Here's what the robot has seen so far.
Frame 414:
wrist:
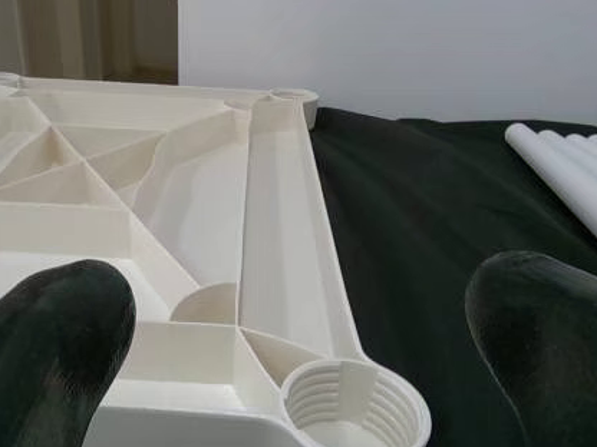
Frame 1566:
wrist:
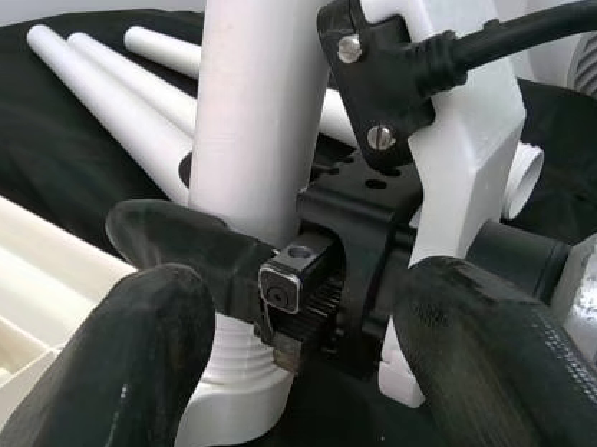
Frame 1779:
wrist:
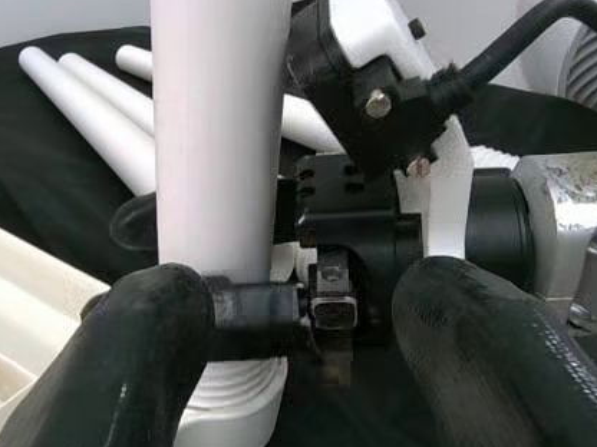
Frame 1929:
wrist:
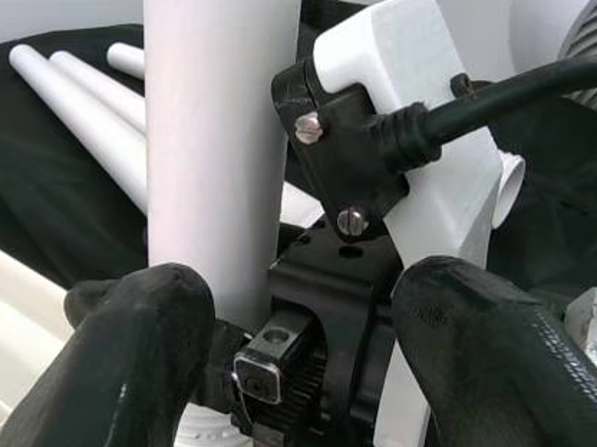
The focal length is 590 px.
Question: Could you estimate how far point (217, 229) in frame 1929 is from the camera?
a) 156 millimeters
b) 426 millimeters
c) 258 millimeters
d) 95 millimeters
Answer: a

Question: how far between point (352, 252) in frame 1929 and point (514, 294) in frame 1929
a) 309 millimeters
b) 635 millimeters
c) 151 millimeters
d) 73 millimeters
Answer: d

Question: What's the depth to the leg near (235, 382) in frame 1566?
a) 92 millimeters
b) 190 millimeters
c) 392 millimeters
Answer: b

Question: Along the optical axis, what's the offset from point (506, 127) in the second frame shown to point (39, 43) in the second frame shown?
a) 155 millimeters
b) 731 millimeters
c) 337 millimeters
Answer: c

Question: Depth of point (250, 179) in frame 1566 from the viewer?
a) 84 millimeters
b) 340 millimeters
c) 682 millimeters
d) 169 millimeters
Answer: d

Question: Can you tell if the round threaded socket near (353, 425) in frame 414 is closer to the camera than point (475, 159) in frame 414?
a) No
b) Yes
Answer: b

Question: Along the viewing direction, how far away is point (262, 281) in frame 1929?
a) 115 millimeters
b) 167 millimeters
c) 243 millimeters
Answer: b

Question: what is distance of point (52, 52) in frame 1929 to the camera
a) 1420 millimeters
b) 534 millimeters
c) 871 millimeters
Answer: b

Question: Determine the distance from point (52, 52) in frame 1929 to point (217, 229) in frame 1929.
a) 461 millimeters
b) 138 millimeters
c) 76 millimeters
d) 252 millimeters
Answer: a

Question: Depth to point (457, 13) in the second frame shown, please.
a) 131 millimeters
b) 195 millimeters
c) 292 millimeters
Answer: a

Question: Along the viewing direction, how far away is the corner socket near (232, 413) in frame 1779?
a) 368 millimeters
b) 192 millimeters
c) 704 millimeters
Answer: b

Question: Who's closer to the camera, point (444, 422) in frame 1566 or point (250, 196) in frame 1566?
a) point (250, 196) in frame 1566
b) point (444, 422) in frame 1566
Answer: b

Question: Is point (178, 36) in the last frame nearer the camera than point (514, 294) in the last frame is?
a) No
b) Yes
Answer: a

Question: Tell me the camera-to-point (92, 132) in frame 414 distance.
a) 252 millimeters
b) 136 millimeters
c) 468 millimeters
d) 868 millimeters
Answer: c

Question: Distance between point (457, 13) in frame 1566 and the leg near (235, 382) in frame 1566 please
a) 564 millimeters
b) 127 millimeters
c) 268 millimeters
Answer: b

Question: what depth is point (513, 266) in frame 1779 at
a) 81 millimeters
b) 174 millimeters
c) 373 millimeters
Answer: b

